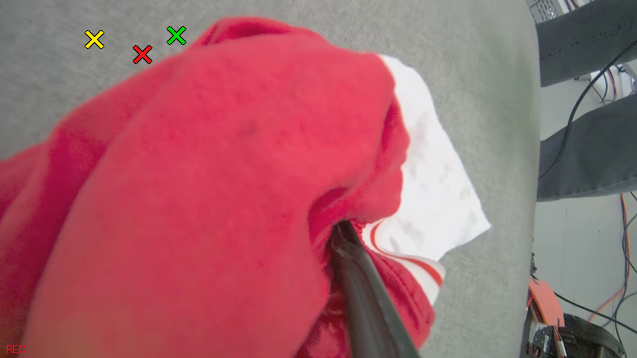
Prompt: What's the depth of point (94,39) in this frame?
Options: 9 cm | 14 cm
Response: 9 cm

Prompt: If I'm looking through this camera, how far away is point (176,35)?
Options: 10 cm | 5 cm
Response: 10 cm

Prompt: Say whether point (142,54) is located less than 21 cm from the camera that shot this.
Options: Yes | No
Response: Yes

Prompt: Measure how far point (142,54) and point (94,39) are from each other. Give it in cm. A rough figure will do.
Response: 2 cm

